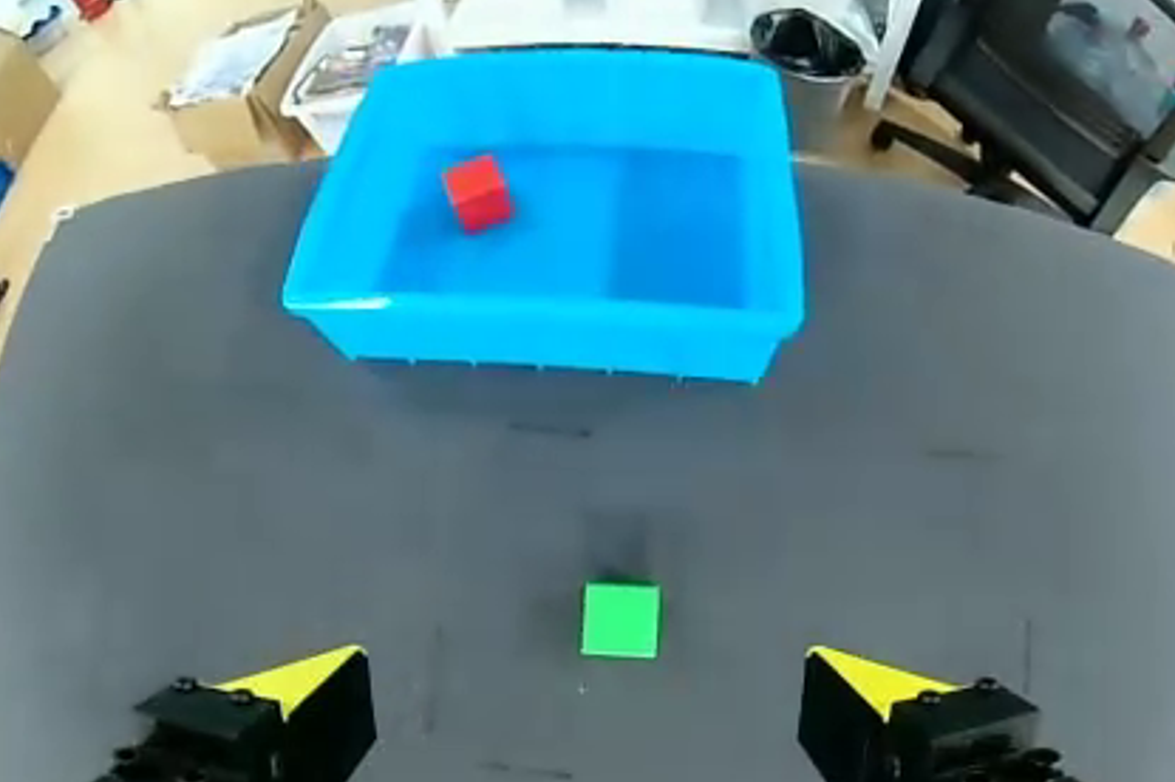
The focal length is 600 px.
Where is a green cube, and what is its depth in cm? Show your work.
Pixel: (618, 610)
Endpoints: (584, 621), (658, 621)
Size in pixels = 658 - 584 = 74 px
Physical size ≈ 2.9 cm
Depth = focal length · physical size / size in pixels = 600 · 2.9 / 74 = 23.5 cm
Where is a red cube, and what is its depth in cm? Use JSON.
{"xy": [479, 196], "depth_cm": 29.1}
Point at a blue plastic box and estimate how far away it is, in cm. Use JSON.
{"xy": [649, 253], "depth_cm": 30.8}
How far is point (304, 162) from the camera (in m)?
0.35
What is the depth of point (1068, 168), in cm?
70.8
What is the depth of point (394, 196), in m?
0.32
